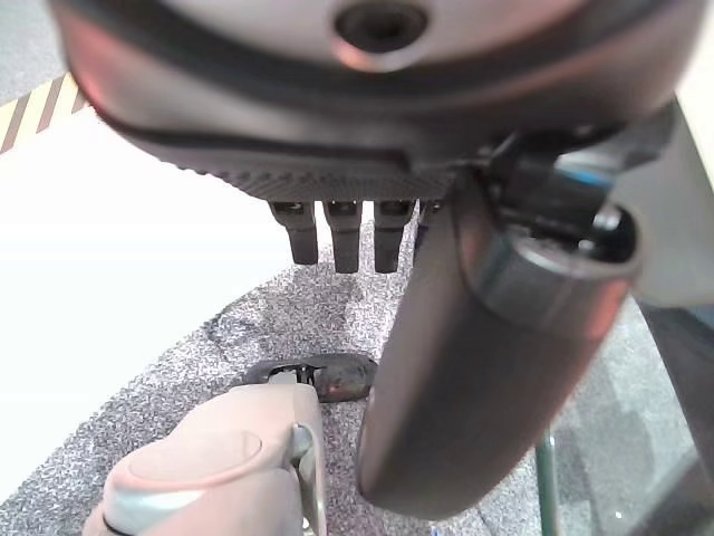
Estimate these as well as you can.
[request] Nearer to camera: pixel (582, 77), or pixel (351, 391)?
[reply] pixel (582, 77)
[request] Does pixel (125, 96) or pixel (48, 53) sit farther from the camera?
[reply] pixel (48, 53)
[request] farther from camera: pixel (212, 506) than pixel (57, 505)? Reply YES or NO.
[reply] NO.
[request] How far back from the lens is pixel (362, 325)? Measure in cm. No need to be exact. Number only.
[reply] 50
